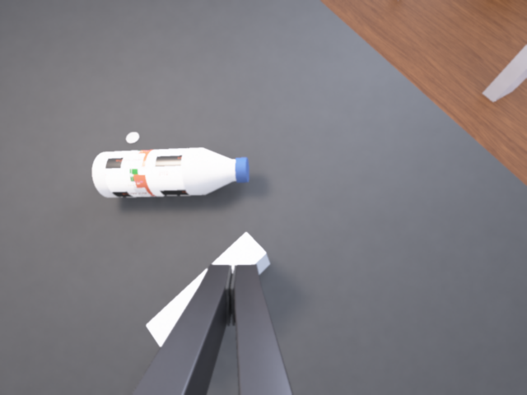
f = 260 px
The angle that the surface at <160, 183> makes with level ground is 53°.
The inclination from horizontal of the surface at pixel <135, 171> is 23°.
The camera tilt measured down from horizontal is 67°.
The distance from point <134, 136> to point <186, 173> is 15.1 centimetres.
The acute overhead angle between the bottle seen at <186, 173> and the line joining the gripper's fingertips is 1°.
